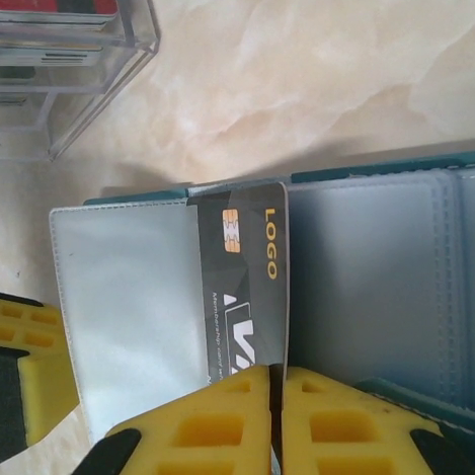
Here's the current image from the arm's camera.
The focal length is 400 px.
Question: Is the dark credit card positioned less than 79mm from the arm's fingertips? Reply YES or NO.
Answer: YES

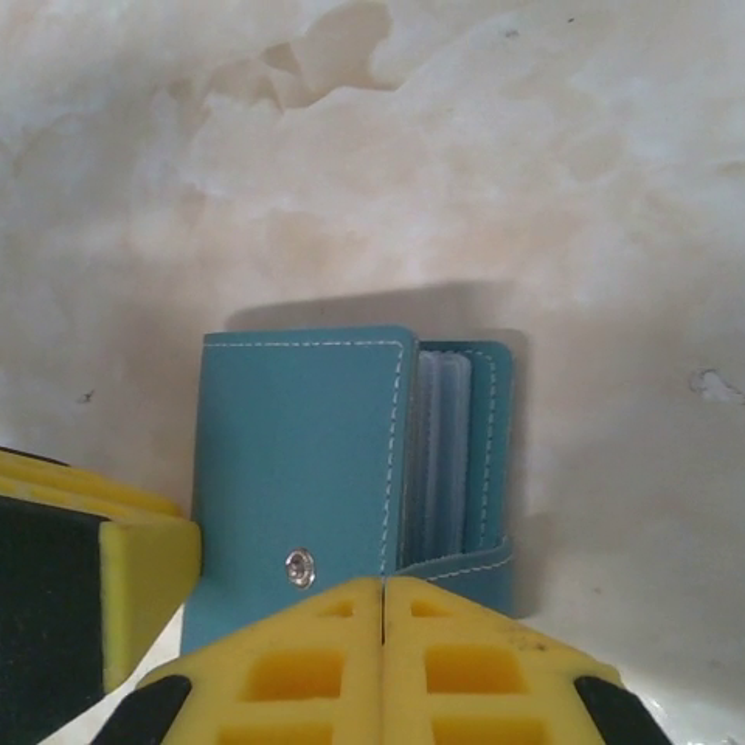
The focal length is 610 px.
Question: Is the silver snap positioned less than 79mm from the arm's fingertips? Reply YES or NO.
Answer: YES

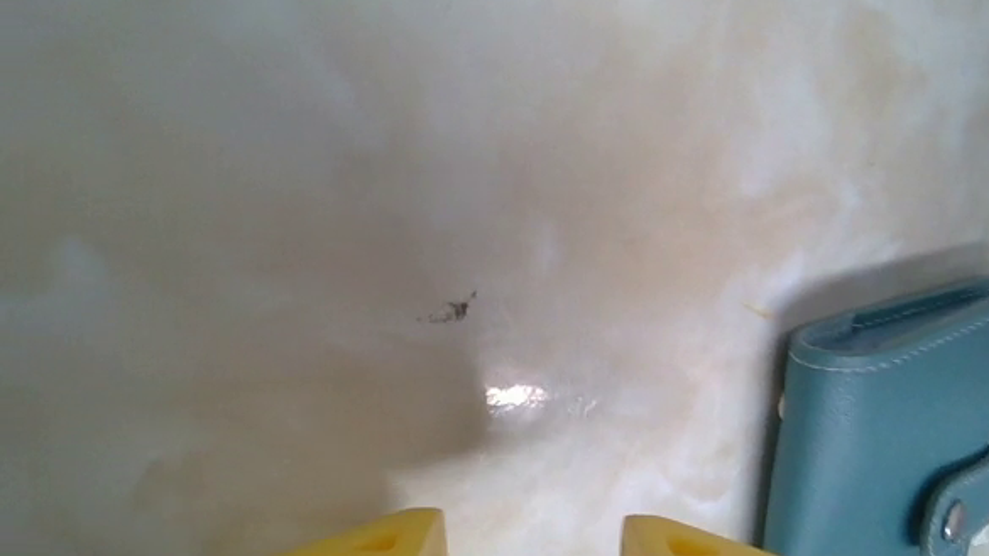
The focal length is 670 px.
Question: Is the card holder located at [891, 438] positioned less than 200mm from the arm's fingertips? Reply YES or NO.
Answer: YES

